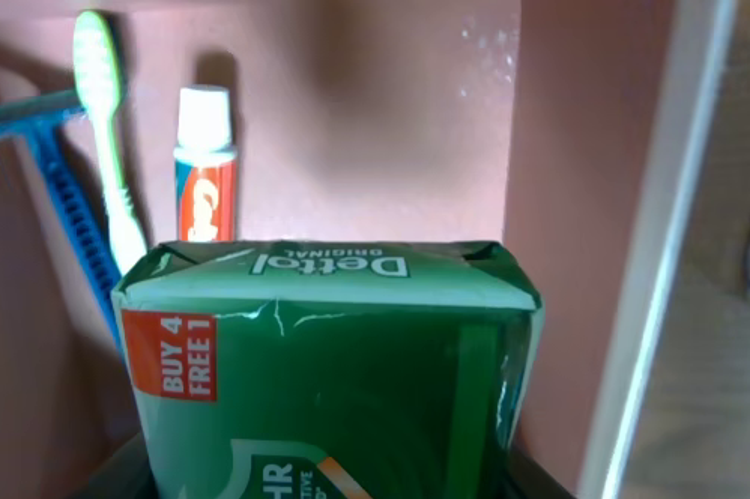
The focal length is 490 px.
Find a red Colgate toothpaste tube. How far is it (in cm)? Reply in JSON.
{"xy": [203, 151], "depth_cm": 16.1}
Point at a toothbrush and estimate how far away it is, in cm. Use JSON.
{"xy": [93, 44], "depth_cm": 15.3}
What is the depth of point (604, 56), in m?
0.122
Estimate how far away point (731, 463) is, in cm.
26.2
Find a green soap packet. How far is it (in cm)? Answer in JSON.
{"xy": [331, 355], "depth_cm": 6.0}
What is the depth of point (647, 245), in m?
0.112
